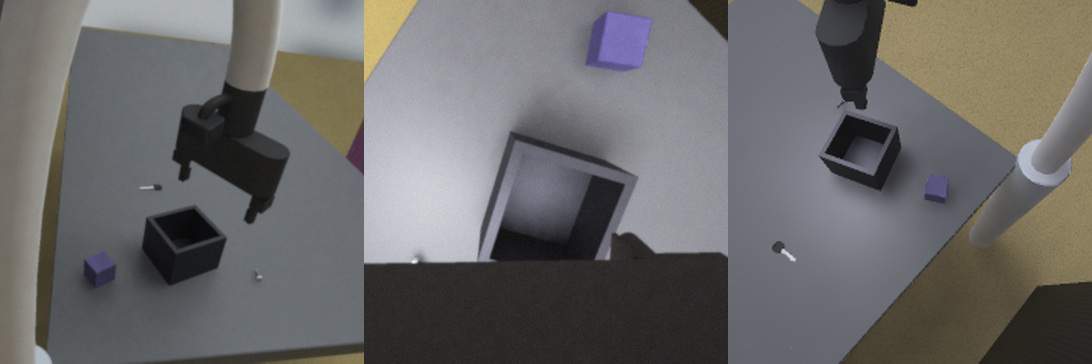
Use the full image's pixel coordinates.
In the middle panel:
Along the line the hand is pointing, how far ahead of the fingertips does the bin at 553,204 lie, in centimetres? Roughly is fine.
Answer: 17 centimetres
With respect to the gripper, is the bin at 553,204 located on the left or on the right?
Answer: right
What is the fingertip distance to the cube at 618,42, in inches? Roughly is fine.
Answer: 8 inches
